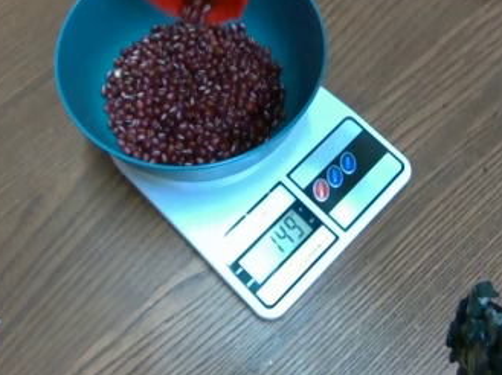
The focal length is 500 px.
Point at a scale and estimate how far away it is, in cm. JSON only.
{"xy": [272, 220], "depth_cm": 33.6}
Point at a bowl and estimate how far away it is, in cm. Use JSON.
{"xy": [112, 16], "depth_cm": 34.7}
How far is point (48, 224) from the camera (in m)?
0.36
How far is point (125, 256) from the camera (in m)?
0.35
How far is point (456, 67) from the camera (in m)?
0.40
